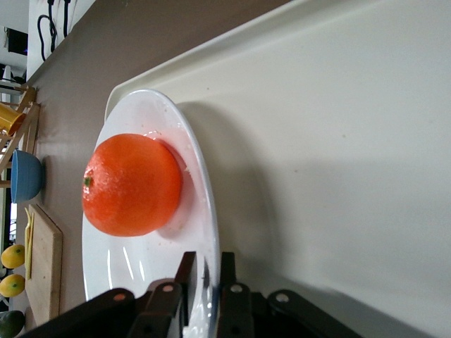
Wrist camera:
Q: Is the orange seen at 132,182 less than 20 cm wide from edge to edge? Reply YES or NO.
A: YES
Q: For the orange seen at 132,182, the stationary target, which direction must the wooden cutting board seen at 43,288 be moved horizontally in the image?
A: right
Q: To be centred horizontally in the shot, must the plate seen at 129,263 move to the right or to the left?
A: right
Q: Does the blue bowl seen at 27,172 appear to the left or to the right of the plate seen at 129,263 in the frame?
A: left
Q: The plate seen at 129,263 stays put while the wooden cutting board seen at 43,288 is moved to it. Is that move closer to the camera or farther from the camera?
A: closer
